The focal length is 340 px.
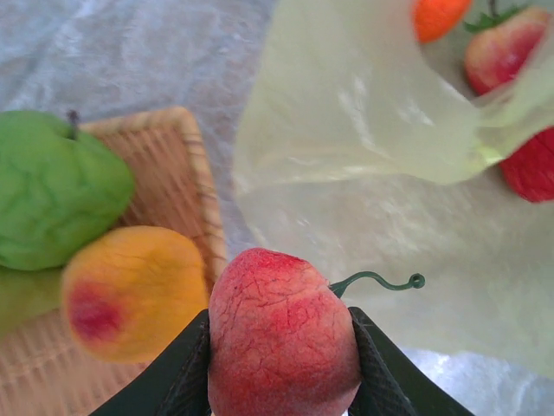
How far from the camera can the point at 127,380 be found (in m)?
0.185

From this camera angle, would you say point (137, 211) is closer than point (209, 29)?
Yes

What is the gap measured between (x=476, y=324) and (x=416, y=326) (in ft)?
0.150

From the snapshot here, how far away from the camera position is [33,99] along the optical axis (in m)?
0.219

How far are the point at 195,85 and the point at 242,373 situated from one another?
21.0cm

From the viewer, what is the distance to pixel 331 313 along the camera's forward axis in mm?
84

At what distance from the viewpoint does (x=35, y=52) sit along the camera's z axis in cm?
22.5

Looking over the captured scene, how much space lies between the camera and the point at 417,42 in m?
0.269

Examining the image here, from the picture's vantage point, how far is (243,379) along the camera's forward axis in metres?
0.076

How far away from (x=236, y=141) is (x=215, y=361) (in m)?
0.175

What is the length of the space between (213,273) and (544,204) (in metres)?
0.261

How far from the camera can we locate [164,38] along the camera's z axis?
241 mm

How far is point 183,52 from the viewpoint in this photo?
24.1cm

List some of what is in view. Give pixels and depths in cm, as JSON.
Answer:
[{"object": "yellow-orange fruit", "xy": [130, 290], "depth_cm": 13.9}, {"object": "green fruit", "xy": [52, 199], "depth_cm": 13.8}, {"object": "woven orange plate", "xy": [192, 165], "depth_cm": 19.0}, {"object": "red fruit", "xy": [281, 334], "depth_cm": 7.8}, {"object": "orange fruit", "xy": [437, 16], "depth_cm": 24.2}]

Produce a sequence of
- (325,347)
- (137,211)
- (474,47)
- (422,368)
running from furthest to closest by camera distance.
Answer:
(474,47) → (422,368) → (137,211) → (325,347)

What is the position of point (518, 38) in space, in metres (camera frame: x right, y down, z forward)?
(0.168, -0.118, 0.233)

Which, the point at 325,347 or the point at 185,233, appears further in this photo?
the point at 185,233

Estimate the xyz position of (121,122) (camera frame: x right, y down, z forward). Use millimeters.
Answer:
(-87, -49, 190)
